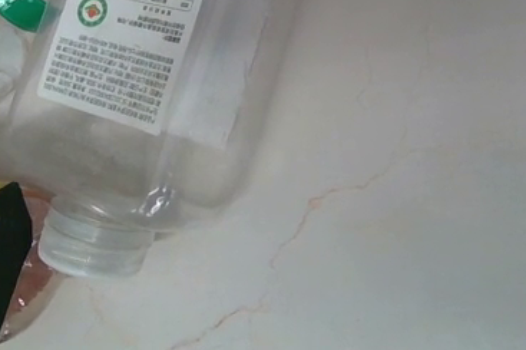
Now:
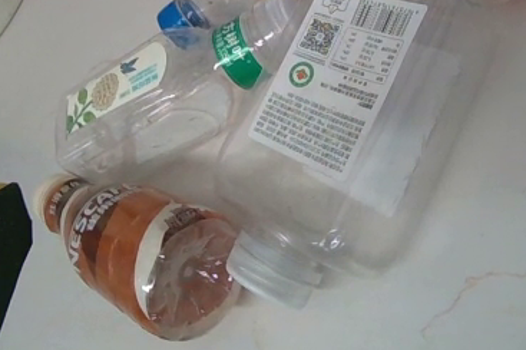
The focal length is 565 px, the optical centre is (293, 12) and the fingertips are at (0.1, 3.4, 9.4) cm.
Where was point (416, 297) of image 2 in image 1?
[260, 227]
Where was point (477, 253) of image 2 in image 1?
[317, 171]
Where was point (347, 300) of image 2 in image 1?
[188, 246]
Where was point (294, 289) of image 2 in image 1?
[122, 258]
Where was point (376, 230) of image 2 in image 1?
[205, 173]
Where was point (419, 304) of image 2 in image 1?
[263, 236]
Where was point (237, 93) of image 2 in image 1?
[27, 39]
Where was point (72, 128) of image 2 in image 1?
out of view
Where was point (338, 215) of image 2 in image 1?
[157, 172]
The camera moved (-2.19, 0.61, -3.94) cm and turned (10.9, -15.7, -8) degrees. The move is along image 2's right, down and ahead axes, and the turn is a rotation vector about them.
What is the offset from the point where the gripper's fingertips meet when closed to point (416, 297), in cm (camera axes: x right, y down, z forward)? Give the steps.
Same point in image 1: (260, 227)
Lens distortion: small
Corrected for the turn = (260, 227) rotated by (-10.9, 15.7, 8) degrees = (380, 370)
Parallax in y = 370 - 297 = 73 px
Pixels from centre = 370 - 12 = 358 px
Depth = (focal length * move down - pixels from centre * move ahead) / parallax = (565 * 0.61 - 358 * (-3.94)) / 73 = (344.65 - (-1410.52)) / 73 = 1755.17 / 73 = 24.0 cm
Right of the camera = (x - centre x) * depth / focal length = (416 - 293) * 24.0 / 565 = 5.2 cm
Down from the camera = (y - centre y) * depth / focal length = (297 - 12) * 24.0 / 565 = 12.1 cm
Offset = (right, down, depth) - fingertips = (5.2, 12.1, 24.0) - (0.1, 3.4, 9.4) = (5.1, 8.7, 14.6) cm
Between the fingers? no
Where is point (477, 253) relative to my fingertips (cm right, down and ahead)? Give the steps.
Same point in image 1: (317, 171)
Lens distortion: small
Corrected for the turn = (317, 171) rotated by (-10.9, 15.7, 8) degrees = (452, 320)
Parallax in y = 320 - 253 = 67 px
Pixels from centre = 320 - 12 = 308 px
Depth = (focal length * move down - pixels from centre * move ahead) / parallax = (565 * 0.61 - 308 * (-3.94)) / 67 = (344.65 - (-1213.52)) / 67 = 1558.17 / 67 = 23.3 cm
Right of the camera = (x - centre x) * depth / focal length = (477 - 293) * 23.3 / 565 = 7.6 cm
Down from the camera = (y - centre y) * depth / focal length = (253 - 12) * 23.3 / 565 = 9.9 cm
Offset = (right, down, depth) - fingertips = (7.6, 9.9, 23.3) - (0.1, 3.4, 9.4) = (7.5, 6.5, 13.9) cm
Between the fingers? no
